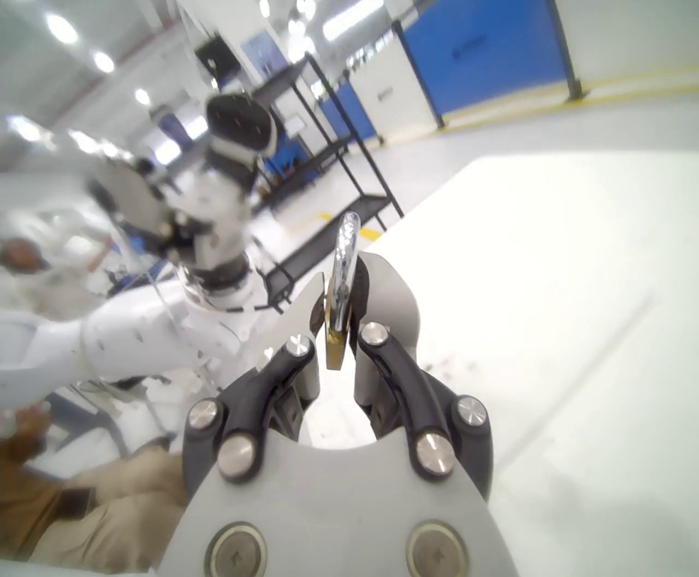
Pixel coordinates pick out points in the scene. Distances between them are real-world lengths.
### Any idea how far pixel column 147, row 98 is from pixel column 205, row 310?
Approx. 6.55 m

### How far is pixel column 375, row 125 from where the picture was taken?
Approx. 3.53 m

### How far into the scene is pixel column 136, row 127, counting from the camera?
Approx. 4.89 m

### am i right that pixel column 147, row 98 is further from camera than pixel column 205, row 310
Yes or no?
Yes

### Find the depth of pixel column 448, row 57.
Approx. 2.22 m

